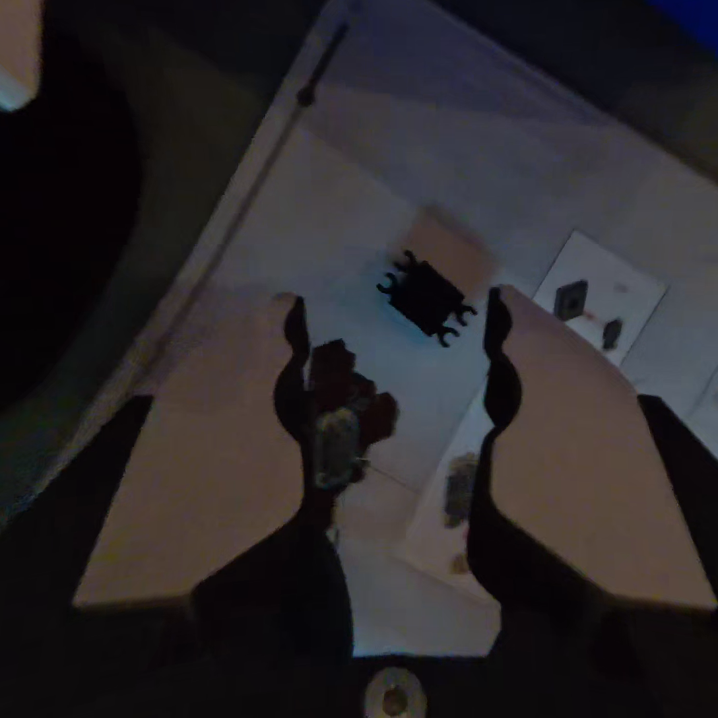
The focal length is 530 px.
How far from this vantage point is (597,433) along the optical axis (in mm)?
81

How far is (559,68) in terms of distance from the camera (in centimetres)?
14.7

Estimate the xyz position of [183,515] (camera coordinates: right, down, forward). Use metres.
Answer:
(-0.023, 0.021, 0.074)

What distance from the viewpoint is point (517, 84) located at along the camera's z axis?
0.486 feet

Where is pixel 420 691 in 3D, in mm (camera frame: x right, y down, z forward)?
(6, 31, 52)

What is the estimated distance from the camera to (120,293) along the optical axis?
0.16 m

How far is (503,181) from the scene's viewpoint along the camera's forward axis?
0.15m

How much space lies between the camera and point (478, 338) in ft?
0.52

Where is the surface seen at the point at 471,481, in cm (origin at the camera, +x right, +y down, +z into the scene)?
(3.6, 3.7, 16.3)

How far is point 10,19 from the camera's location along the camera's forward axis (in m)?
0.05

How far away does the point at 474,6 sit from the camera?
14.6 centimetres

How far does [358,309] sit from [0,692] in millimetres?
117

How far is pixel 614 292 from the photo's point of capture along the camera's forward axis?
0.510 feet
